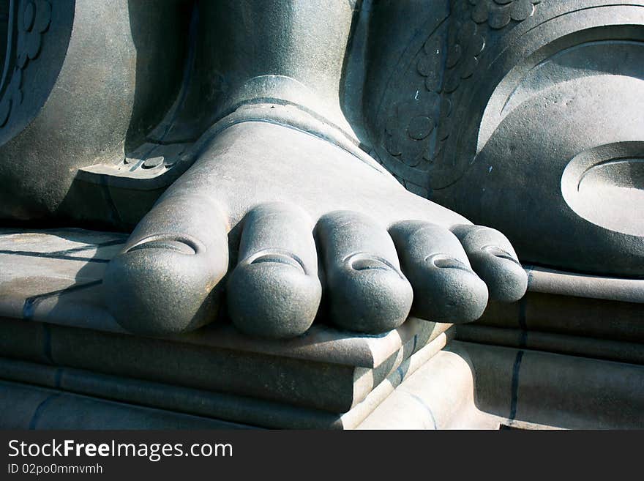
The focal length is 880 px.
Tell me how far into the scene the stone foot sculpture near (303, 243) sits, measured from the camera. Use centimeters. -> Roughly 211.0 cm.
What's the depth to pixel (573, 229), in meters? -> Roughly 2.702 m.
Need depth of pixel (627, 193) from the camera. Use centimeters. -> Roughly 278.0 cm.
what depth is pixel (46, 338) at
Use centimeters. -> Roughly 223.6 cm.
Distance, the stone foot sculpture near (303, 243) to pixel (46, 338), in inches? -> Roughly 27.8 in.
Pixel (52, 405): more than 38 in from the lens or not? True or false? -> True.
